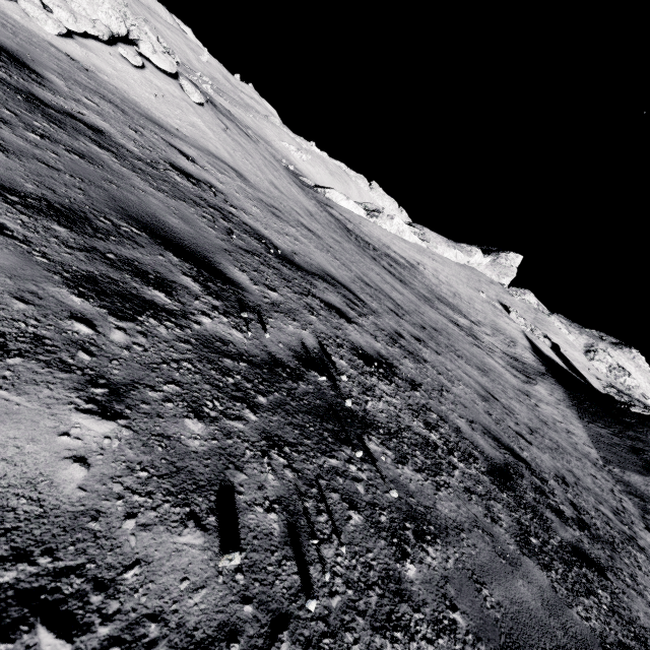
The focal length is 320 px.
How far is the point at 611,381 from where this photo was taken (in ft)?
122

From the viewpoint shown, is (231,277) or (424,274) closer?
(231,277)

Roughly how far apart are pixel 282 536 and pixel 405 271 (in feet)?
73.0

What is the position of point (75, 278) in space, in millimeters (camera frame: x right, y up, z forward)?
(-1281, 237, 1670)

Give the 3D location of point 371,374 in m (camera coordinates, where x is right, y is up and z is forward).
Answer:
(0.52, -0.55, 3.65)

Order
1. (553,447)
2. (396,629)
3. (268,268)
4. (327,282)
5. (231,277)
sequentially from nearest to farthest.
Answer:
(396,629), (231,277), (268,268), (327,282), (553,447)

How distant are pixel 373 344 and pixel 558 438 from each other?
34.4ft

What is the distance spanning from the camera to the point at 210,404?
1571 millimetres

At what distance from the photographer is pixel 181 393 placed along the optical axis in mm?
1499

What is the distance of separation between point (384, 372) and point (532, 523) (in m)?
2.16

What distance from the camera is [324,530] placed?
140 centimetres

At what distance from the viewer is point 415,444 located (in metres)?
3.00

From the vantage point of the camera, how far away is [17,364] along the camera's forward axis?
111 centimetres

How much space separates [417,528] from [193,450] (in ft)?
4.59

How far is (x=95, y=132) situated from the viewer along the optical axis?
398 cm

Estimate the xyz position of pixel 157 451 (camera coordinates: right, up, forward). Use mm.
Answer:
(-605, -458, 1177)

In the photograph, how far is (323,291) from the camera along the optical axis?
503 cm

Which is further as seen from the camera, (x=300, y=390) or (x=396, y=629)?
(x=300, y=390)

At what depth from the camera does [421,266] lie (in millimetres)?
28250

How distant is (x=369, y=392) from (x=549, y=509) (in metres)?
3.39

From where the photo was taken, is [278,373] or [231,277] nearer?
[278,373]

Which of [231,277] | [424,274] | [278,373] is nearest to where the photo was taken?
[278,373]

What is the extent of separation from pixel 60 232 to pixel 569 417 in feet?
67.3
